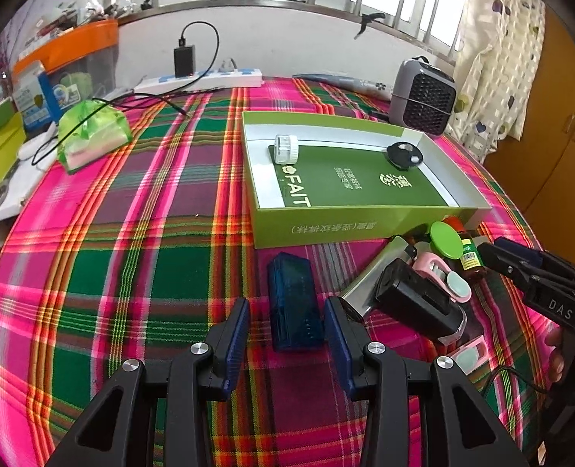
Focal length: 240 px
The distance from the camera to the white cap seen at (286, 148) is eight inches.
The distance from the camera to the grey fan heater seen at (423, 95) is eleven inches.
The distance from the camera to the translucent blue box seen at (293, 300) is five inches.
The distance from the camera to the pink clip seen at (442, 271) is five inches.
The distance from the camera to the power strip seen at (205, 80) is fourteen inches.
